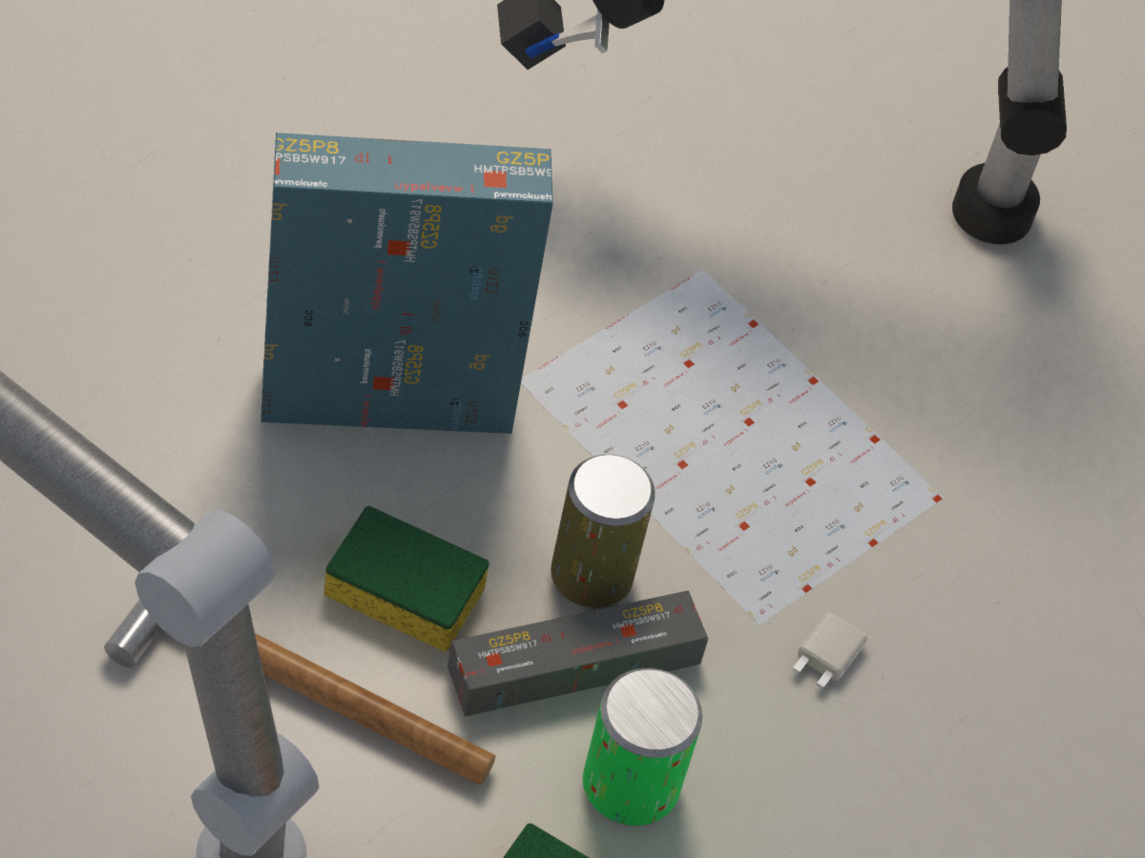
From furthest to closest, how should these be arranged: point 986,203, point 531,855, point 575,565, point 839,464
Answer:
point 986,203
point 839,464
point 575,565
point 531,855

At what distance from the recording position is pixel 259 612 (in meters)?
2.077

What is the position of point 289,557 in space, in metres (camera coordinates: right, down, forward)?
(-0.220, 0.100, 2.110)

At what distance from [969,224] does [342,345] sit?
612mm

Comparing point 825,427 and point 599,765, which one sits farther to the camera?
point 825,427

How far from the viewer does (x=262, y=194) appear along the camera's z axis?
7.642 ft

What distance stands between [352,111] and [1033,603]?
74.2cm

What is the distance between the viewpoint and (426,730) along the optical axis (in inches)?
78.86

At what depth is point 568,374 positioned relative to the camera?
7.392 feet

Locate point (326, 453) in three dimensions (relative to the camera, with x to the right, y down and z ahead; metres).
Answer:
(-0.197, 0.020, 2.174)

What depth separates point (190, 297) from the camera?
2252 mm

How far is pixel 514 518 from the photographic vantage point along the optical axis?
7.084 ft

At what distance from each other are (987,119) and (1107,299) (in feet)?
0.736

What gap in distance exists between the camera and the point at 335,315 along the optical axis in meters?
2.078

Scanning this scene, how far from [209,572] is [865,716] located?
630 millimetres

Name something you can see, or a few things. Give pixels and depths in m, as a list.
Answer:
- block [529,27]: 2.232 m
- box [575,652]: 2.044 m

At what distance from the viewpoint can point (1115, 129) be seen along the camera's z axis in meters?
2.507

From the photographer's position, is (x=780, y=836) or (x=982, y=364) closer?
(x=780, y=836)
